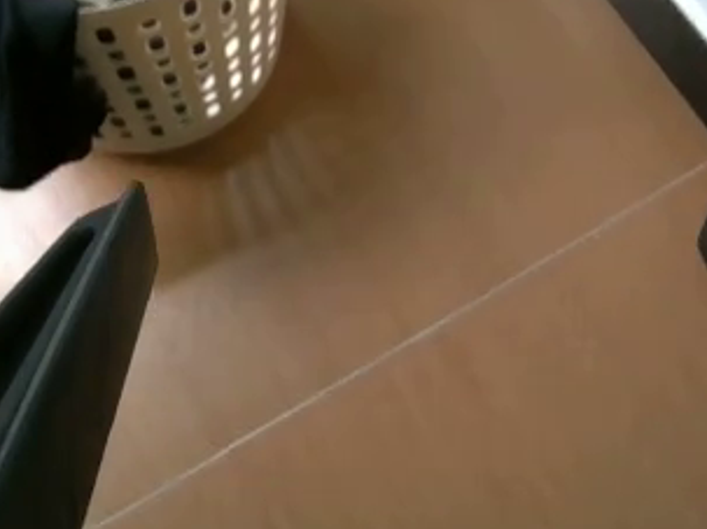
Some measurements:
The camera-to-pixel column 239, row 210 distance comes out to 81.9 cm.
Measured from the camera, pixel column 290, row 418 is 76.6 cm away.
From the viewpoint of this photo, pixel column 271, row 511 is 74.3 cm away.
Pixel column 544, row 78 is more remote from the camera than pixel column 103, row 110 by 22.8 cm.
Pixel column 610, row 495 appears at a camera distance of 76.4 cm.
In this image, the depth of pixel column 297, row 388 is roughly 77.4 cm.
